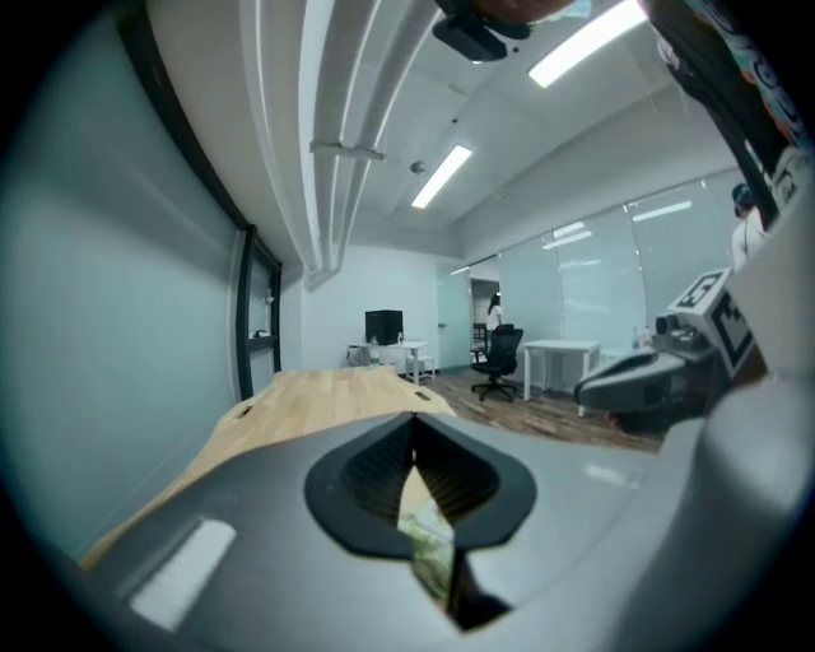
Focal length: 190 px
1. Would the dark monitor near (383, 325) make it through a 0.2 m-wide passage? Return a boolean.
False
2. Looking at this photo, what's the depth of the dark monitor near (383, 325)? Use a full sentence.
The dark monitor near (383, 325) sits 2.61 m from the camera.
